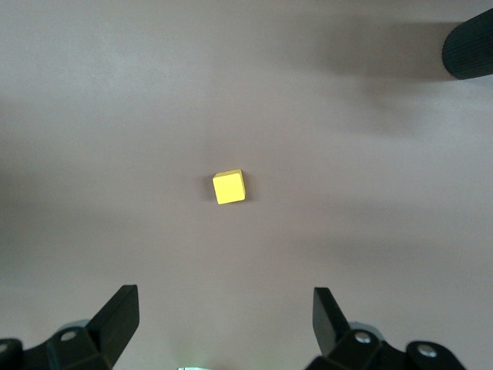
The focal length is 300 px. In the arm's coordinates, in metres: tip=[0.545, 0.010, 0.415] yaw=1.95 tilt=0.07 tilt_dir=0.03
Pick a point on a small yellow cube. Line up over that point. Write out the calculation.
Small yellow cube: at (228, 183)
Spot straight below the gripper: (245, 177)
Gap right in the image ≈ -0.030 m
Gap up in the image ≈ -0.001 m
Image right, in the arm's axes = (cos(yaw), sin(yaw)) = (cos(1.95), sin(1.95)) = (-0.370, 0.929)
Image up, in the arm's axes = (-sin(yaw), cos(yaw)) = (-0.929, -0.370)
Move = gap right * image right + gap up * image up = -0.030 * (-0.370, 0.929) + (-0.001) * (-0.929, -0.370) = (0.012, -0.028) m
Goal = tip + move = (0.545, 0.010) + (0.012, -0.028) = (0.557, -0.018) m
Length of the move = sqrt(0.012^2 + (-0.028)^2) = 0.030 m
Lined up before the move (within 0.02 m)? 0.030 >= 0.02, so no
